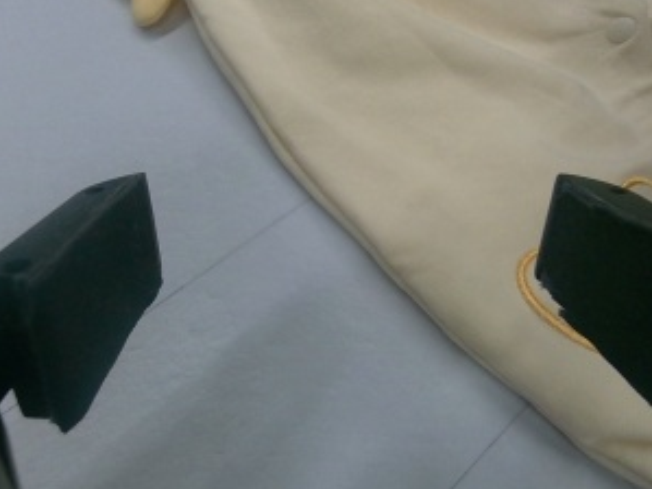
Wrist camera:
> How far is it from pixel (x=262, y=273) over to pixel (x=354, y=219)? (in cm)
3.4 cm
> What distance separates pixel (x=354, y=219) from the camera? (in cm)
15.2 cm
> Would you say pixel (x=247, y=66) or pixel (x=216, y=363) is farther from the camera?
Pixel (x=247, y=66)
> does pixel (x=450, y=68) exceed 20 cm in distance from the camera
No
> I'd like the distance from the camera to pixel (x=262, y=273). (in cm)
15.2 cm
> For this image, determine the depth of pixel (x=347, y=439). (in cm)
13.0 cm
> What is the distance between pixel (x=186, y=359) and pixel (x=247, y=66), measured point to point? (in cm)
10.6 cm
